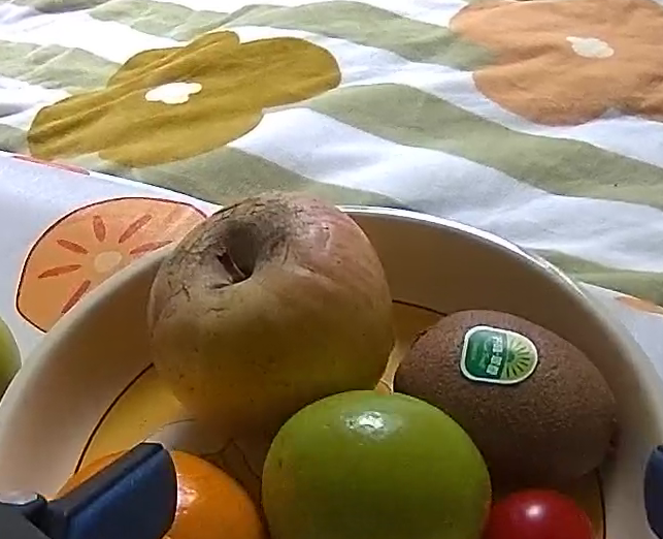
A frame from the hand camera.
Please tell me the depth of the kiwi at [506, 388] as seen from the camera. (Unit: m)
0.202 meters
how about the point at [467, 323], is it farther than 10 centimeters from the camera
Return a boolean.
true
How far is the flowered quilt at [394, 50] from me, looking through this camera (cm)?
74.1 centimeters
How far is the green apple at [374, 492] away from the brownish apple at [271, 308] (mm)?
55 millimeters
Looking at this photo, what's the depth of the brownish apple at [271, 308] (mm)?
198 millimeters
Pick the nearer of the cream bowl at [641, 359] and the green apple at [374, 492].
the green apple
